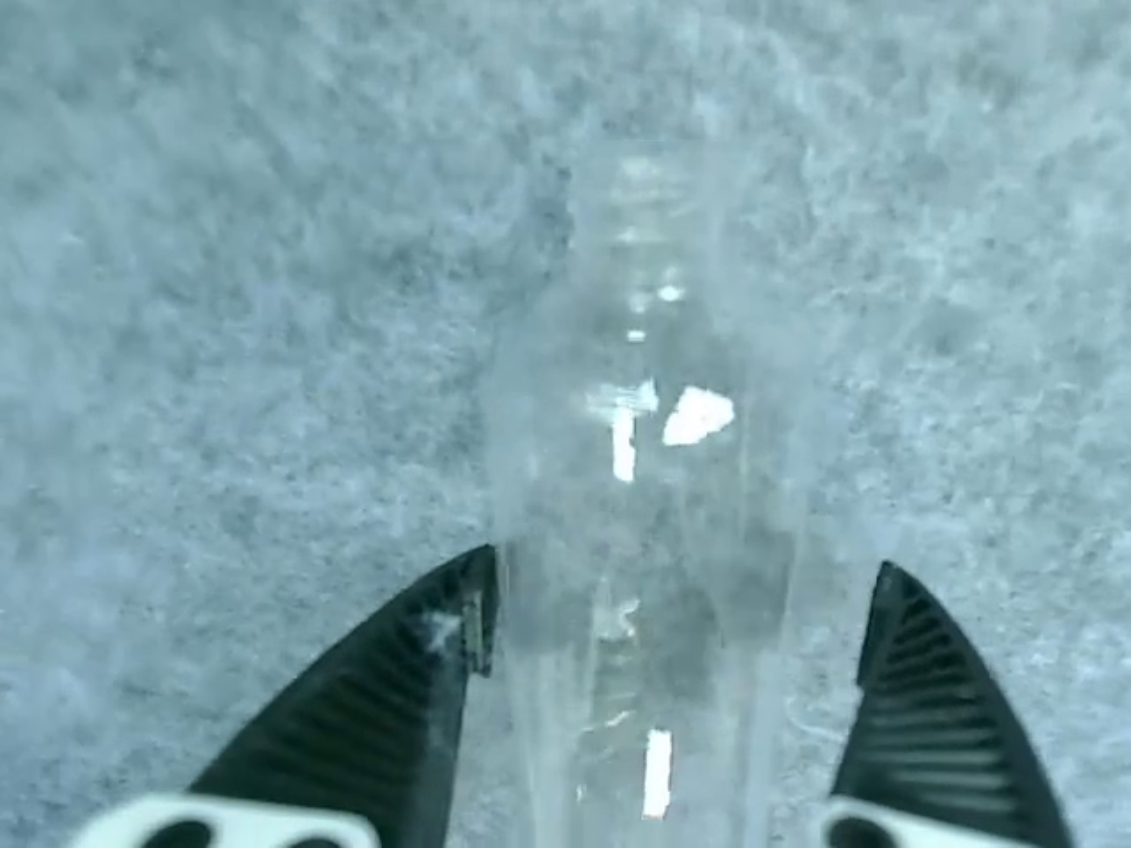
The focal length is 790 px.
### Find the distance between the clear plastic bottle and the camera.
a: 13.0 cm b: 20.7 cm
a

